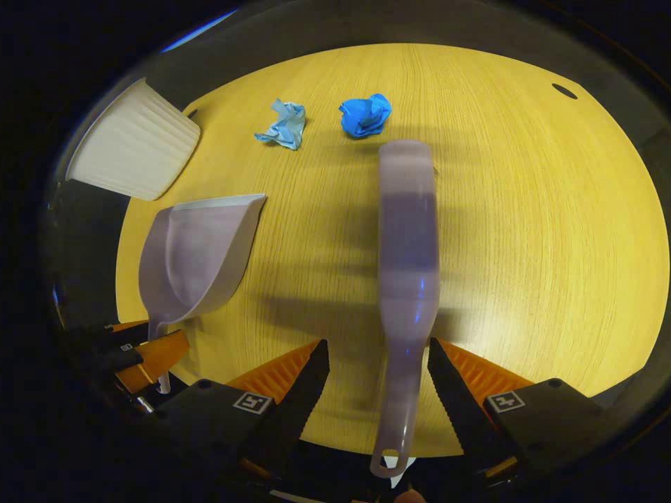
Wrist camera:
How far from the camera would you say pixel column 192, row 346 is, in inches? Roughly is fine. That's 9 inches.
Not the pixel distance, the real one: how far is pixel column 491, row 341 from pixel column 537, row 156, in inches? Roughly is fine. Close to 8 inches.
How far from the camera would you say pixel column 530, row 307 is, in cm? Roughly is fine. About 12 centimeters.
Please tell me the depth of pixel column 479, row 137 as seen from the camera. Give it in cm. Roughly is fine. It's roughly 16 centimeters from the lens.
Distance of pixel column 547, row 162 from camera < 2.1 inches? No.
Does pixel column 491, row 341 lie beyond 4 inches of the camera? Yes.
